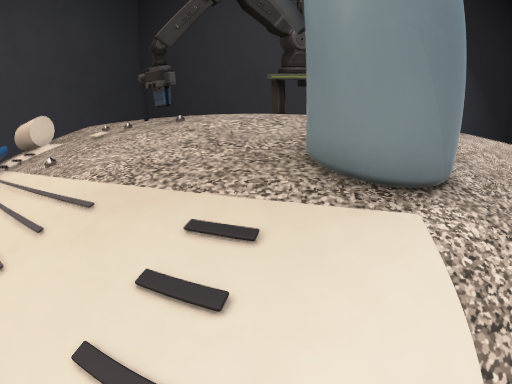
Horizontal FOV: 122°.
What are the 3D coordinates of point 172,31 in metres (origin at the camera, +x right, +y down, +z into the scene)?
(-0.246, -0.473, 0.568)

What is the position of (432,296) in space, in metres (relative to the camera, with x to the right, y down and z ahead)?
(0.088, 0.052, 0.089)

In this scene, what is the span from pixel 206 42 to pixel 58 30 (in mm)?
1431

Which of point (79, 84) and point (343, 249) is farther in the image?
point (79, 84)

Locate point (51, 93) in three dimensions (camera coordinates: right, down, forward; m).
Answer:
(-1.662, -0.800, 1.333)

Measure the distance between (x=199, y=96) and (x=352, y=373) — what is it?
99.71 inches

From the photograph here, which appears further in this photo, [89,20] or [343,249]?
[89,20]

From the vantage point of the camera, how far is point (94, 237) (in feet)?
0.480

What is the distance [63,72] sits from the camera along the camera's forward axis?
4.556 ft

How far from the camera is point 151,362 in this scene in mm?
71

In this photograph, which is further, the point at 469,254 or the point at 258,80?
the point at 258,80

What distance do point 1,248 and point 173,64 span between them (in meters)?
2.587

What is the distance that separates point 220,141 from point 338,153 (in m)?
0.231

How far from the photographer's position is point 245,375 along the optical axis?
0.069 m

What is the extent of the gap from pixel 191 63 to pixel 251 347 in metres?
2.565

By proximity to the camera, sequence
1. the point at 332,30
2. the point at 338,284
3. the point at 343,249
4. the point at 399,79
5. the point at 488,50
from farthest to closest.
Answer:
the point at 488,50 > the point at 332,30 > the point at 399,79 > the point at 343,249 > the point at 338,284

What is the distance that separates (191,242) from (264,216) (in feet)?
0.178

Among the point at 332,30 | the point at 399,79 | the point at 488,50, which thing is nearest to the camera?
the point at 399,79

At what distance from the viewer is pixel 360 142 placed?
213 mm

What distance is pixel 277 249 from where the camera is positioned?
0.444ft

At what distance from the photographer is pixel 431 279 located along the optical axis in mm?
99

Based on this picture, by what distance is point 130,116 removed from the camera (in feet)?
7.599

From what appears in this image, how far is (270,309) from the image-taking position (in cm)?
9.7
